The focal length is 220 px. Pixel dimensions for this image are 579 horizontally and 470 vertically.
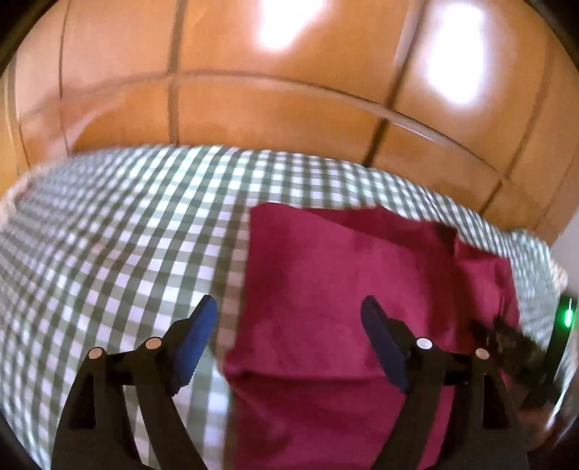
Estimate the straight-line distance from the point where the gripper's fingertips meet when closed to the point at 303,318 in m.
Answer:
0.038

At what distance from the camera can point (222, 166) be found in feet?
1.059

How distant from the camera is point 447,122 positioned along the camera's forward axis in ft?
1.025

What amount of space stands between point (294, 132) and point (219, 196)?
0.197m

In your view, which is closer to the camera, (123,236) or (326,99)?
(123,236)

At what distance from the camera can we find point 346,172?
0.357 m

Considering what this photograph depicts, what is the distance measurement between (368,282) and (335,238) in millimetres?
53

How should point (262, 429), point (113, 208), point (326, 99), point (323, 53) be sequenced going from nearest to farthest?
point (262, 429)
point (113, 208)
point (323, 53)
point (326, 99)

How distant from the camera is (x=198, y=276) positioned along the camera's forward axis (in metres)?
0.198

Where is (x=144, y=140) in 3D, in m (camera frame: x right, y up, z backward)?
(-0.311, 0.214, -0.367)

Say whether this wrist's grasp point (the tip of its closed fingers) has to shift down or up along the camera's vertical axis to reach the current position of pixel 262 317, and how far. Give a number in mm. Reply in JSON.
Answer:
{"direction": "down", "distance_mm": 22}

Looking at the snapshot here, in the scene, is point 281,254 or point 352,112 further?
point 352,112

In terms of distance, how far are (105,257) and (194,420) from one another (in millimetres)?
188

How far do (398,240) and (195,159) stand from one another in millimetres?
327

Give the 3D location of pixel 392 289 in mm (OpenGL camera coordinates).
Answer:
(95, -46, -187)

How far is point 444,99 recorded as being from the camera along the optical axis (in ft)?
0.920

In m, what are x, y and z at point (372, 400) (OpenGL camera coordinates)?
(0.068, -0.130, -0.136)

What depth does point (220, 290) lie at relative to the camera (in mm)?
193

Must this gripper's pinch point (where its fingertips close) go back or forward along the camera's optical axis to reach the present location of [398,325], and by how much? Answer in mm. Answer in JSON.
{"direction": "back", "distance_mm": 50}

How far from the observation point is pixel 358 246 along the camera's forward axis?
8.21 inches

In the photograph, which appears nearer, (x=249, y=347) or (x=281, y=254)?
(x=249, y=347)

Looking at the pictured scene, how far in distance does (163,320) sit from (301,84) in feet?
1.263

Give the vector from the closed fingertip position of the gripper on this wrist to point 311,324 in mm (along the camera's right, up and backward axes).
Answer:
(16, -28, -26)

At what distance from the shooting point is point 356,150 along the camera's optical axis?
390 mm

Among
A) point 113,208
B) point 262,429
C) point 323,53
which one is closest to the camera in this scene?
point 262,429

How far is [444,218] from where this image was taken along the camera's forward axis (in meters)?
0.357

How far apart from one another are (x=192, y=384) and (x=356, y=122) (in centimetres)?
43.7
